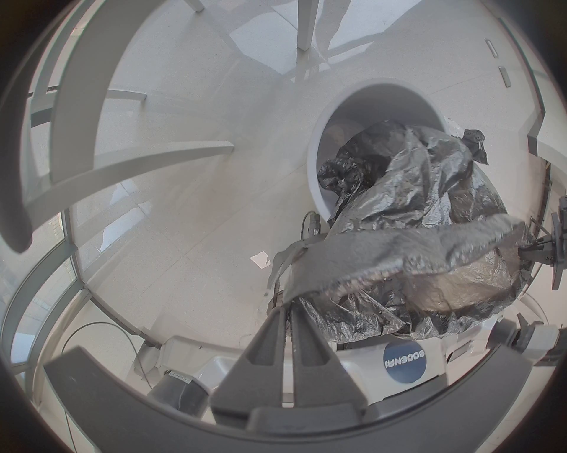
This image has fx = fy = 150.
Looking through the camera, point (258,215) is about 47.5 cm away.
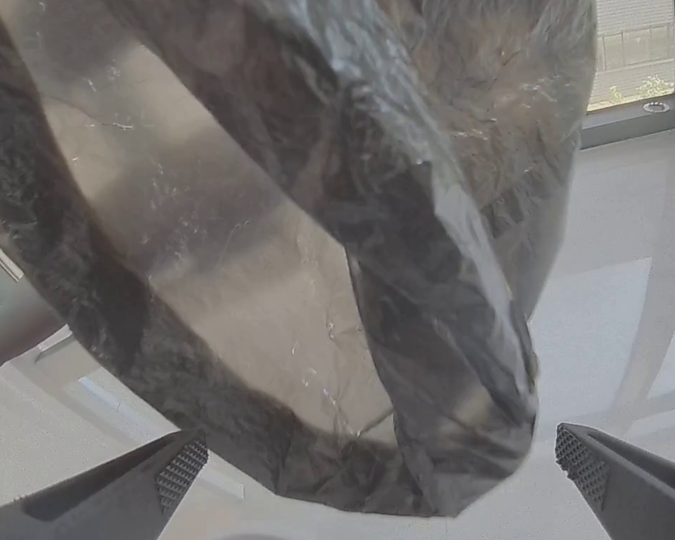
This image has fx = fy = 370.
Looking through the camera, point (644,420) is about 37.0 cm away.
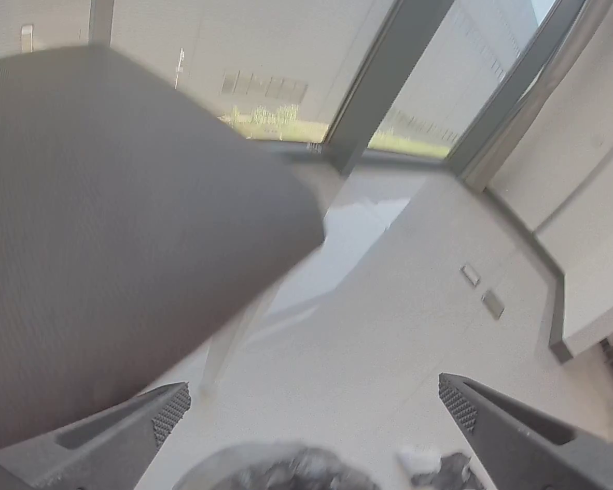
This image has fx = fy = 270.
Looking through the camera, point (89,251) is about 7.9 cm away.
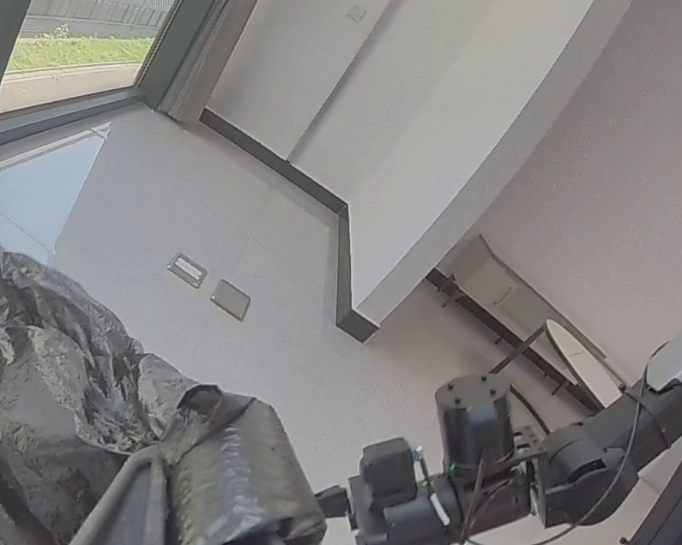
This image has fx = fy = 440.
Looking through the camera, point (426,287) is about 284.7 cm away.
